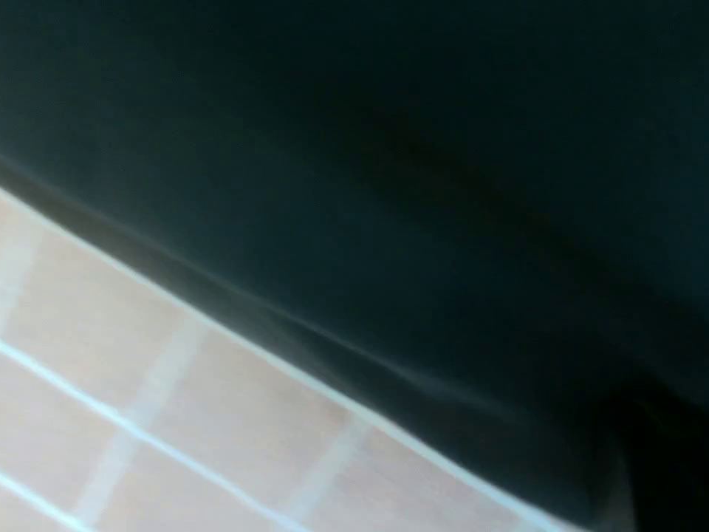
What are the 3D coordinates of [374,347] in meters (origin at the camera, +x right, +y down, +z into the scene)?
(0.004, 0.017, 0.139)

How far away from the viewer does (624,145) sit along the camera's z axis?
113 mm

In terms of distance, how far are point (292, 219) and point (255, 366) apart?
41 mm

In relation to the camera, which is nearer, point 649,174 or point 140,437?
point 649,174

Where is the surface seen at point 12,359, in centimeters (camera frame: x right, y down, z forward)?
(-8.5, 2.3, 17.4)

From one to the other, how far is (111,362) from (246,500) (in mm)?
47

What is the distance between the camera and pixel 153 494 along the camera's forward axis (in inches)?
6.89

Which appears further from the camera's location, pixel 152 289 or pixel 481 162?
pixel 152 289

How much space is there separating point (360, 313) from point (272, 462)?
0.051m

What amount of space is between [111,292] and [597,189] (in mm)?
110

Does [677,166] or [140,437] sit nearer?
[677,166]

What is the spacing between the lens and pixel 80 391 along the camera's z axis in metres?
0.171

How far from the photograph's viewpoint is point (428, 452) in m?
0.151

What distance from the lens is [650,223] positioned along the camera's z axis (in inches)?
4.56

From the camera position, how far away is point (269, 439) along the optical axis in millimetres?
161

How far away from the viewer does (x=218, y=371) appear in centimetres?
15.9

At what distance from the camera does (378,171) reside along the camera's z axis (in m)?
0.124

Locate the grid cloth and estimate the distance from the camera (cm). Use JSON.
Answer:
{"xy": [97, 370], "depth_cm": 16.8}
